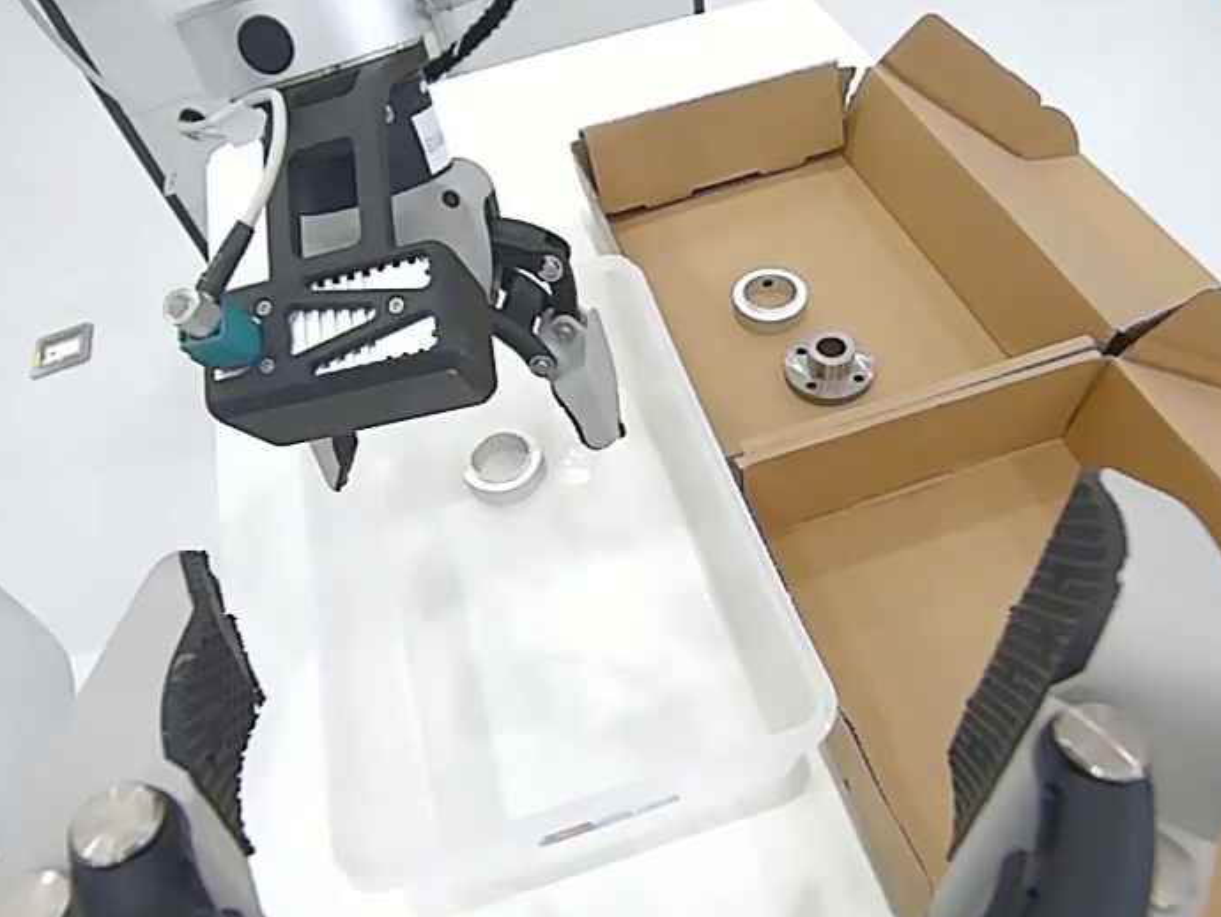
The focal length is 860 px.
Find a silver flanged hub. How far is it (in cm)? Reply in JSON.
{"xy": [827, 363], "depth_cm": 52.4}
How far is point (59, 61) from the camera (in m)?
2.230
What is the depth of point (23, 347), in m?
1.592
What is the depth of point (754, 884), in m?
0.382
